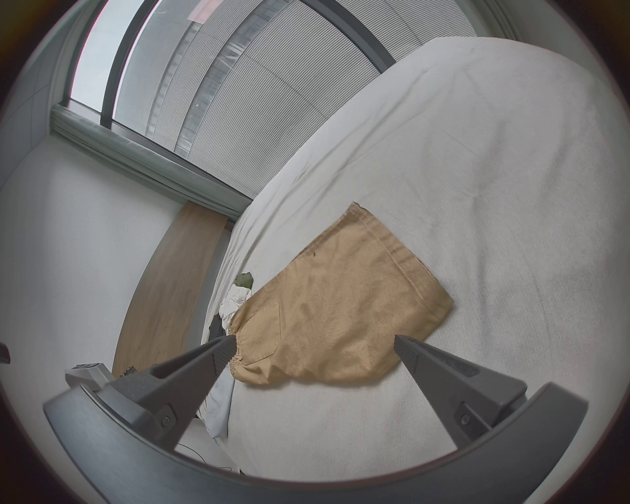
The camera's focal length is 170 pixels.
<question>What's the camera's distance to the point at (x=346, y=310) in cm? A rough figure will do.</question>
<answer>about 22 centimeters</answer>
<question>What's the camera's distance to the point at (x=268, y=147) in cm? A rough figure will do.</question>
<answer>about 104 centimeters</answer>
<question>What's the camera's distance to the point at (x=397, y=166) in cm? A rough figure will do.</question>
<answer>about 27 centimeters</answer>
<question>What's the camera's distance to the point at (x=216, y=372) in cm? A rough figure will do.</question>
<answer>about 7 centimeters</answer>
<question>What's the camera's distance to the point at (x=223, y=384) in cm? A rough figure will do.</question>
<answer>about 42 centimeters</answer>
<question>What's the camera's distance to the point at (x=412, y=369) in cm? A rough figure will do.</question>
<answer>about 7 centimeters</answer>
<question>What's the z-distance of the point at (x=309, y=380) from the camera in cm? A rough figure will do.</question>
<answer>about 23 centimeters</answer>
